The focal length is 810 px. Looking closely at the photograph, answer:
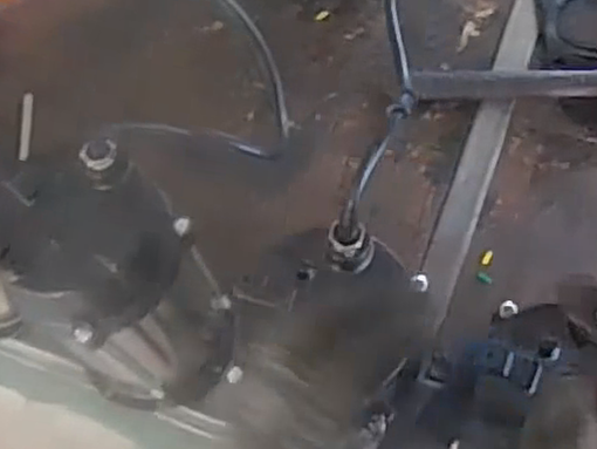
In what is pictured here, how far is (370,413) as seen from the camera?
50.8 cm

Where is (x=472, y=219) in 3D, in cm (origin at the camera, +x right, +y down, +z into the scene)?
(17.0, -0.5, 78.8)

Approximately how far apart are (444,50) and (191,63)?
0.910ft

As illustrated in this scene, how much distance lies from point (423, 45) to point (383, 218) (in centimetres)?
21.2

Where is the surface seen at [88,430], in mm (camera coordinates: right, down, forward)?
(-378, 370, 1521)

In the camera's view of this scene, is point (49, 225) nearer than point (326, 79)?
Yes

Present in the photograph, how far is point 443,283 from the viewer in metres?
0.764

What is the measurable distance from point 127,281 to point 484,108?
0.435 metres

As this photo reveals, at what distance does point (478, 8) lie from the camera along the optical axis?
882mm

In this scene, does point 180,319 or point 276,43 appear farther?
point 276,43

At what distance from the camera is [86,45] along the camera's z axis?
91.0 centimetres

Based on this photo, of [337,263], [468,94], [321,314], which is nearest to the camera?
[321,314]

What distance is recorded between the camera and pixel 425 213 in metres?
0.791

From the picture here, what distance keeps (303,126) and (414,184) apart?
5.24 inches

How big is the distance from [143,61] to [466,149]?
369 millimetres

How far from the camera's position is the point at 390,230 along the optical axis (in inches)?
30.79

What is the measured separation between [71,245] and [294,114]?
362 millimetres

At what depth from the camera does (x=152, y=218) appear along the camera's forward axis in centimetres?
56.6

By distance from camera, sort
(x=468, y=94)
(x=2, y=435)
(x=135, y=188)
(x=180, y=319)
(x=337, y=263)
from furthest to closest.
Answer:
(x=2, y=435) → (x=468, y=94) → (x=180, y=319) → (x=135, y=188) → (x=337, y=263)

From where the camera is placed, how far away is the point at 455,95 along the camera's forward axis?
83.4 centimetres

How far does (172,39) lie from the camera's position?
35.56 inches

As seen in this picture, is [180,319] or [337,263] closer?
[337,263]

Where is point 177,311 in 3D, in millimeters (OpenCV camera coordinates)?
(-94, 66, 645)
